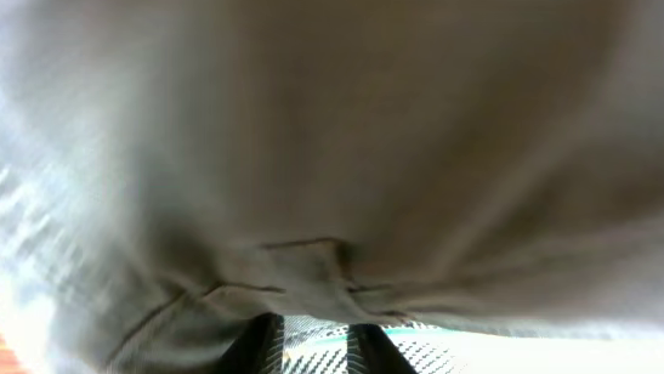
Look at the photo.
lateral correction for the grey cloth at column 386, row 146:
right
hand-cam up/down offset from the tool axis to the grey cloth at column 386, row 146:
4.8 centimetres up
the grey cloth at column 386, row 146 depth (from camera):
7.1 centimetres
